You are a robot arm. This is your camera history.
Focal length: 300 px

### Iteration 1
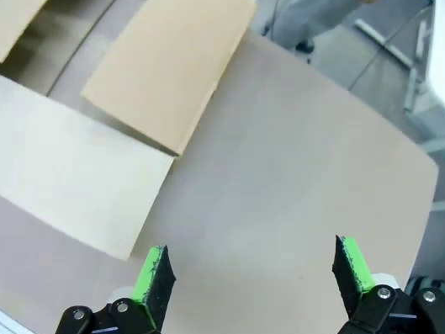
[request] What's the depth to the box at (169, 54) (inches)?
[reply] ~12.6 in
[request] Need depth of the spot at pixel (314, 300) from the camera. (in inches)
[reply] ~17.1 in
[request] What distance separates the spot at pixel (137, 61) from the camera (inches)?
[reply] ~12.0 in

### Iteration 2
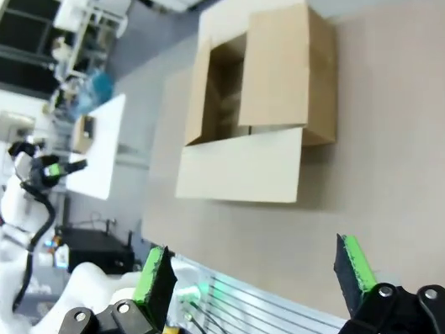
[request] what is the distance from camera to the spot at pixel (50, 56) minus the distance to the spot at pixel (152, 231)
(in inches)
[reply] ~164.6 in
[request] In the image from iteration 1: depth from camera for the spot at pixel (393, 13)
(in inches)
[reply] ~69.1 in

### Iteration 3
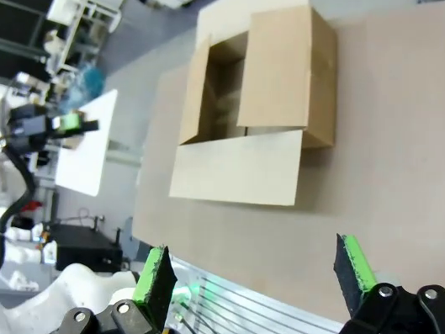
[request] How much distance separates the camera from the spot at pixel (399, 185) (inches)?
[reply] ~17.1 in
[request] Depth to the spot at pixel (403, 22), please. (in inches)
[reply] ~18.2 in
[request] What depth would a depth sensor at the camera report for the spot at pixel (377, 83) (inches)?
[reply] ~19.3 in

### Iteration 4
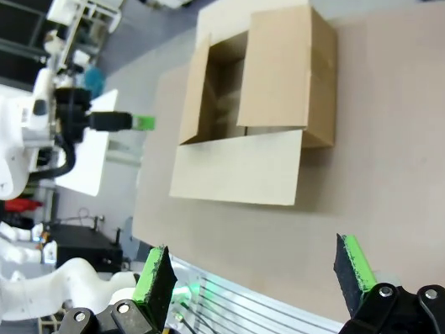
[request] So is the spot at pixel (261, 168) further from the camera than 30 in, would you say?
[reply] no

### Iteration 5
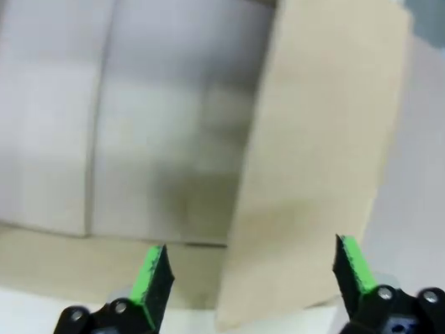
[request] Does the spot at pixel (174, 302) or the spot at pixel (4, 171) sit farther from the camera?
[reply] the spot at pixel (4, 171)
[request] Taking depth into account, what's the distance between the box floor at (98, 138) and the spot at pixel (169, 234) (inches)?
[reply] ~4.5 in
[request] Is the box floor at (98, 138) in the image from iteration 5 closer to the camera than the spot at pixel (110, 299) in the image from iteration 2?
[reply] yes
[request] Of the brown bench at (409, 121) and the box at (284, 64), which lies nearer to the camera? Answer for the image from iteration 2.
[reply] the brown bench
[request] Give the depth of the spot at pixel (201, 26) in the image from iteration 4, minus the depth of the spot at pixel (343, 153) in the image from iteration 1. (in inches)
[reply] 10.1 in
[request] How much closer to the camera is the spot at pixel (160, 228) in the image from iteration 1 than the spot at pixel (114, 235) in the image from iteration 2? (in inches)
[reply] 112.4 in
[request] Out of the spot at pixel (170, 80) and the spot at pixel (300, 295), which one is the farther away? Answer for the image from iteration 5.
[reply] the spot at pixel (170, 80)
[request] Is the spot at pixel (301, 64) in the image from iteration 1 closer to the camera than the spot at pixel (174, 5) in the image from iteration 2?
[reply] yes
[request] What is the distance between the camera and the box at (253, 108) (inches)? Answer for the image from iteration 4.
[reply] ~20.5 in
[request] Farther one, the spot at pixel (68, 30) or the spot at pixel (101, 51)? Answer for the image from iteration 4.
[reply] the spot at pixel (101, 51)
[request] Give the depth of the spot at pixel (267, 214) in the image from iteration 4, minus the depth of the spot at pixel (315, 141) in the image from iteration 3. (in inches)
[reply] 4.1 in
